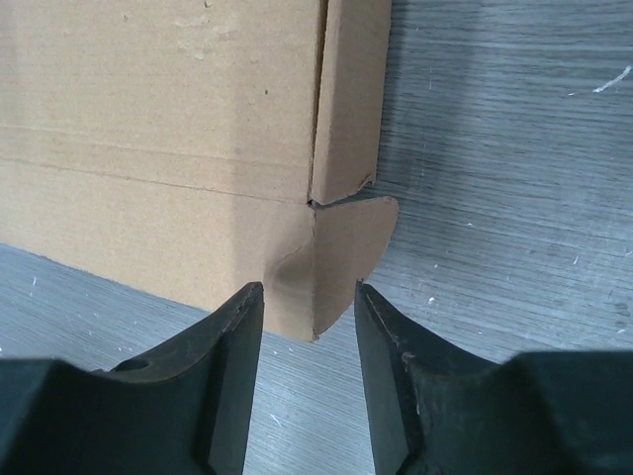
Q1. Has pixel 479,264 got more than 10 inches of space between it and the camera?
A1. no

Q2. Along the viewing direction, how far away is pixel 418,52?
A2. around 6 inches

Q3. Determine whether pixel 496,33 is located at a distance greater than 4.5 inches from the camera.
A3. yes

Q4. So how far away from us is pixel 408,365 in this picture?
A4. around 3 inches

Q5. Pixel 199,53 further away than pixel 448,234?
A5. no

